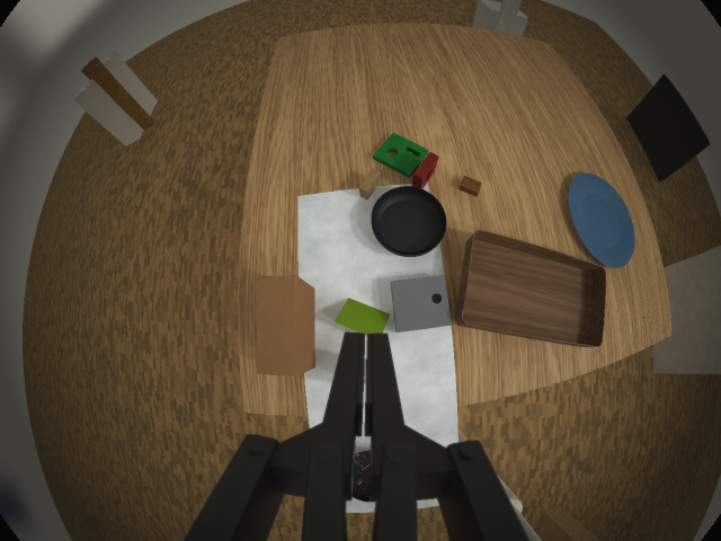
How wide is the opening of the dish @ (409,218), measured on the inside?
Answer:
0.139 metres
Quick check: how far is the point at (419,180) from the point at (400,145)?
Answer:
0.122 metres
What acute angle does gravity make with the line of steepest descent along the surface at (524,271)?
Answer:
90 degrees
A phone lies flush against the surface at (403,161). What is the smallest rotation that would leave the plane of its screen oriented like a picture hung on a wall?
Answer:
90 degrees
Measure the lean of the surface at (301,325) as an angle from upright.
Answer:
0 degrees
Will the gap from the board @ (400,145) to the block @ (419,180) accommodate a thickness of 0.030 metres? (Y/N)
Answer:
N
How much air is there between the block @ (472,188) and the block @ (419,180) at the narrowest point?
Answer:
0.062 metres
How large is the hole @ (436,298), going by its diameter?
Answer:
0.018 metres
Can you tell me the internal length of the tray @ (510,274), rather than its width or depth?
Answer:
0.330 metres
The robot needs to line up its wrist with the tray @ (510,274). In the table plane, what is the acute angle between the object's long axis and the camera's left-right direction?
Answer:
13 degrees
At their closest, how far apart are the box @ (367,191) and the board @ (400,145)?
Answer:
0.042 metres
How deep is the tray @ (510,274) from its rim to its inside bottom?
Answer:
0.046 metres
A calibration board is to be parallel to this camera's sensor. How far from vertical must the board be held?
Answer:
76 degrees
